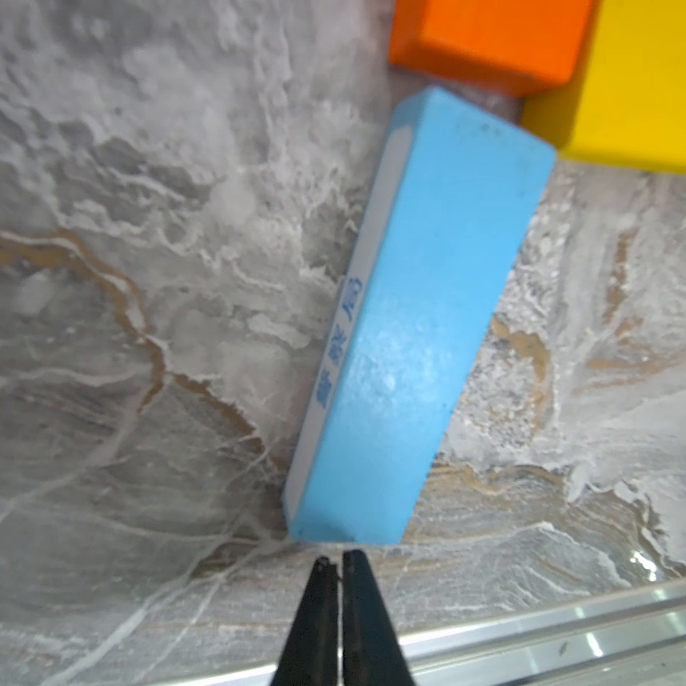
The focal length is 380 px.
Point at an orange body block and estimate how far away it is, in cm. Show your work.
Pixel: (505, 46)
Edge pixels: (389, 48), (578, 48)
Span in pixels = 578 - 389 = 189 px
Actual span ~ 3.1 cm
Depth = focal length * actual span / span in pixels = 380 * 3.1 / 189 = 6.2 cm
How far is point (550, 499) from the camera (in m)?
0.127
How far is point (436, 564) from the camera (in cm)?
12.3
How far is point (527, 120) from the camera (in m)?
0.075
